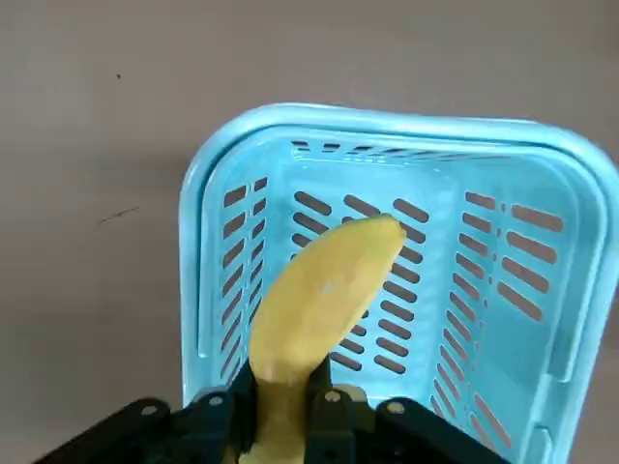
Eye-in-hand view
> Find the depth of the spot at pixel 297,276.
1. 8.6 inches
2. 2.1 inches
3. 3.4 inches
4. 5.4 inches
4.
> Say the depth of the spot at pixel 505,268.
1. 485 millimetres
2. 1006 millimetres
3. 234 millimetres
3.
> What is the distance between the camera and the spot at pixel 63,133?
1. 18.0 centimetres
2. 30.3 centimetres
2.
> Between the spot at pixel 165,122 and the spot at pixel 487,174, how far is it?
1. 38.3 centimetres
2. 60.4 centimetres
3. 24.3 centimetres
3.
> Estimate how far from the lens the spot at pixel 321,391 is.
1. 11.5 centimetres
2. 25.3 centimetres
1.
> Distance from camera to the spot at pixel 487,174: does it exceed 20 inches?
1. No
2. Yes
1.
